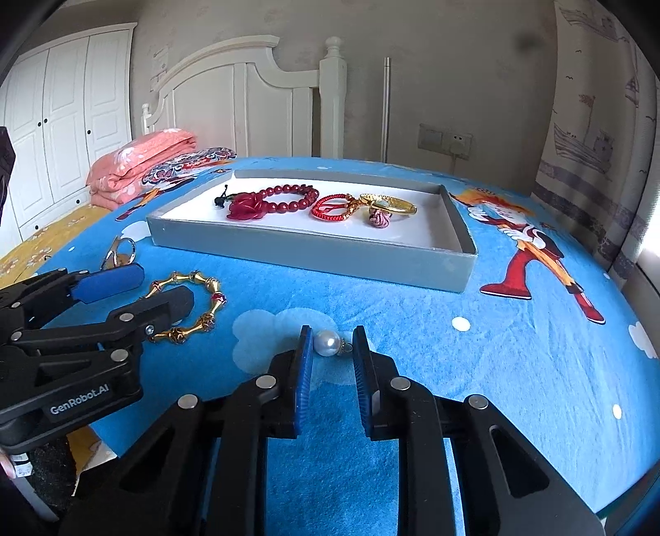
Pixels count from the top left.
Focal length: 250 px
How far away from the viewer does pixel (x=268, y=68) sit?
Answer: 73.8 cm or so.
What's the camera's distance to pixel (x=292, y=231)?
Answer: Pixel (x=292, y=231) sits about 16.8 cm away.
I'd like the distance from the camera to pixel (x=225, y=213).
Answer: Its depth is about 27.3 cm.
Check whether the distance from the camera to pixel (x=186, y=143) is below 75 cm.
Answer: No.
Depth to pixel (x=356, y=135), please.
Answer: 80.7 cm, roughly.
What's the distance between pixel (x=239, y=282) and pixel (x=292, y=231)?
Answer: Approximately 5.3 cm.
